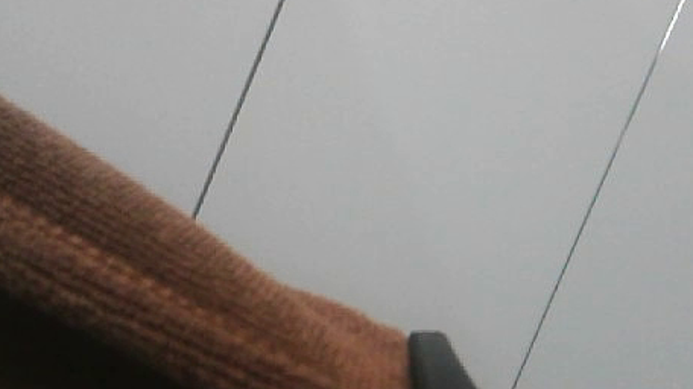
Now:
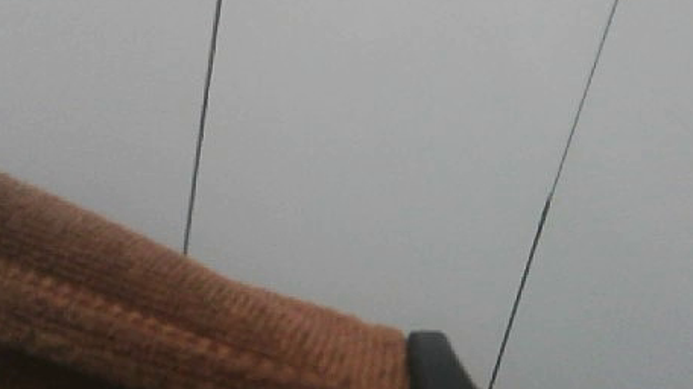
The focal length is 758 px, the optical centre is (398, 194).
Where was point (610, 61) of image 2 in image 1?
[561, 307]
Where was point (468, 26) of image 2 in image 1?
[435, 254]
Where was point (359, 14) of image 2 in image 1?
[336, 227]
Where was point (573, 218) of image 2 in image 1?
out of view
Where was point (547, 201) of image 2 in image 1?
out of view
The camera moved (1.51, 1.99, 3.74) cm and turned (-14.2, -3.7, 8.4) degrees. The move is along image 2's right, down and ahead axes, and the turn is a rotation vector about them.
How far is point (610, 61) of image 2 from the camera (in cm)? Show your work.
Match in image 1: (561, 307)
Lens distortion: small
With the camera's turn undone = (561, 307) rotated by (14.2, 3.7, -8.4) degrees = (614, 90)
Parallax in y = 90 - 61 = 29 px
Pixels from centre = 90 - 194 = -104 px
Depth = (focal length · move down - pixels from centre · move ahead) / parallax = (758 · 1.99 - (-104) · 3.74) / 29 = (1508.42 - (-388.96)) / 29 = 1897.38 / 29 = 65.4 cm
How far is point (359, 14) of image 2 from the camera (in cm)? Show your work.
Match in image 1: (336, 227)
Lens distortion: small
With the camera's turn undone = (336, 227) rotated by (14.2, 3.7, -8.4) degrees = (376, 43)
Parallax in y = 43 - 14 = 29 px
Pixels from centre = 43 - 194 = -151 px
Depth = (focal length · move down - pixels from centre · move ahead) / parallax = (758 · 1.99 - (-151) · 3.74) / 29 = (1508.42 - (-564.74)) / 29 = 2073.16 / 29 = 71.5 cm
